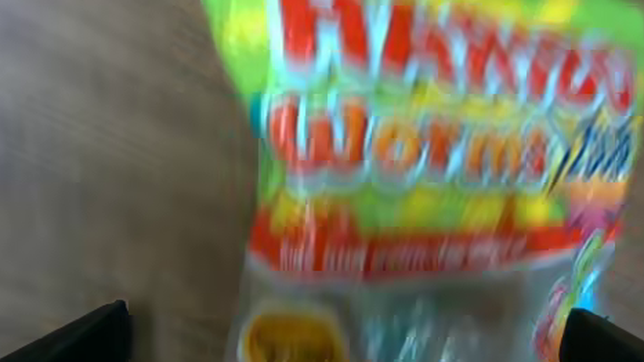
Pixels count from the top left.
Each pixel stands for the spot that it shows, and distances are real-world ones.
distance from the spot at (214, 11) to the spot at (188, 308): 6.7 cm.
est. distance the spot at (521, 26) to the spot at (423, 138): 4.9 cm.
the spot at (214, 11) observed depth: 8.6 cm.
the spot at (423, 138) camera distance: 8.7 cm.
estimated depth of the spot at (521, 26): 11.0 cm.
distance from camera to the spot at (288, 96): 8.1 cm.
